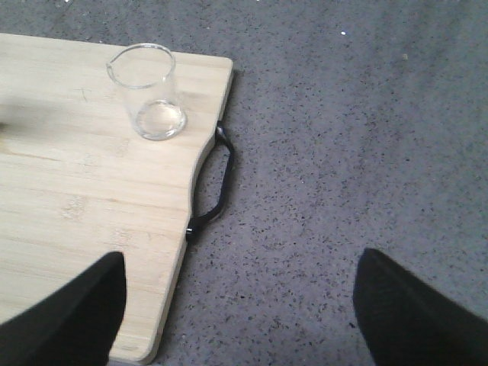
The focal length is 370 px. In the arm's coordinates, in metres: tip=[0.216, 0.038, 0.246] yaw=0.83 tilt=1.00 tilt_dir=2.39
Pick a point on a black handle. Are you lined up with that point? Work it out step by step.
Black handle: pixel (199, 223)
Where the gripper would land if lowered vertically: (246, 362)
Error right in the picture ≈ -0.032 m
Error up in the picture ≈ 0.090 m
Picture right, in the arm's axes = (cos(yaw), sin(yaw)) = (cos(0.83), sin(0.83)) = (0.675, 0.738)
Picture up, in the arm's axes = (-sin(yaw), cos(yaw)) = (-0.738, 0.675)
Move = error right · picture right + error up · picture up = -0.032 · (0.675, 0.738) + 0.090 · (-0.738, 0.675) = (-0.088, 0.037) m
New position = tip + move = (0.216, 0.038) + (-0.088, 0.037) = (0.128, 0.075) m
Distance to move = √((-0.088)² + 0.037²) = 0.095 m
Lined up (within 0.02 m)? 0.095 ≥ 0.02, so no
